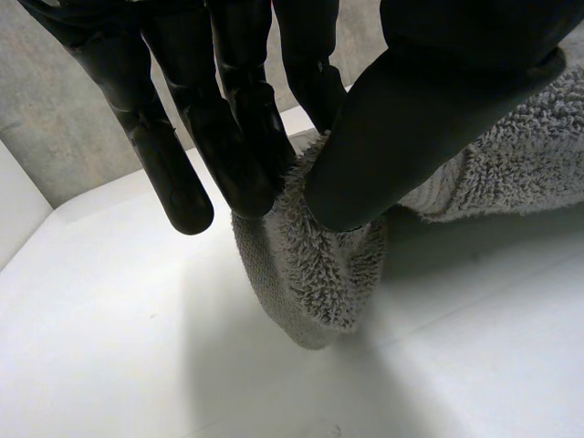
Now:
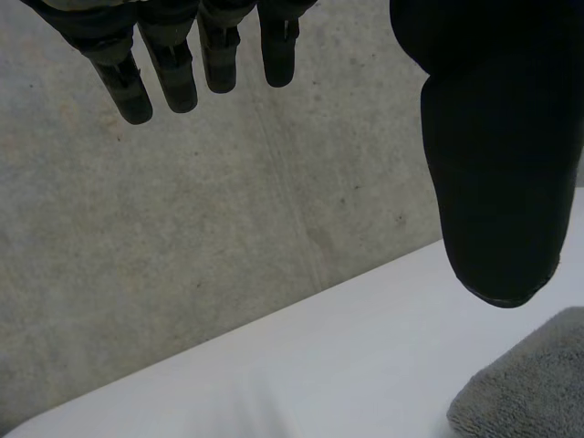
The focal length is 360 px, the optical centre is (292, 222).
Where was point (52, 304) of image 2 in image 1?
[74, 84]
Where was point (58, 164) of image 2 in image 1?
out of view
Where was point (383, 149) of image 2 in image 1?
out of view
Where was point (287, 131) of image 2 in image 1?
out of view
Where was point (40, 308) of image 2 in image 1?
[64, 88]
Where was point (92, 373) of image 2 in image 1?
[126, 158]
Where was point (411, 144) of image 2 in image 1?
out of view
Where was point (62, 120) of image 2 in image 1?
out of view
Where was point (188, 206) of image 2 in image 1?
out of view
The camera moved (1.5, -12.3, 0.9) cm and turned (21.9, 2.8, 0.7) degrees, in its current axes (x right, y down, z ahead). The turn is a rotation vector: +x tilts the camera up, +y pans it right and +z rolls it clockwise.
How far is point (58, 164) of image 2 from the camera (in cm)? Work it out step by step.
In image 1: out of view, so can't triangulate
Estimated depth: about 55.2 cm
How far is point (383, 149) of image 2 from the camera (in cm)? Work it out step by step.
In image 1: out of view, so can't triangulate
Estimated depth: about 72.2 cm
